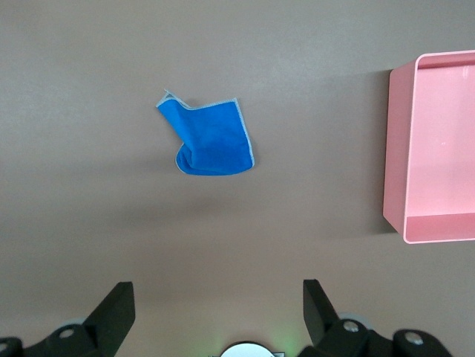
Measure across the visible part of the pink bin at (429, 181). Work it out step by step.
True size ≈ 32.7 cm
Edges: (428, 53), (428, 242)
Apparent size = 242 − 53 = 189 px
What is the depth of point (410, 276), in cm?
64.4
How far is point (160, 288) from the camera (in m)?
0.667
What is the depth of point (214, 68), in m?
0.549
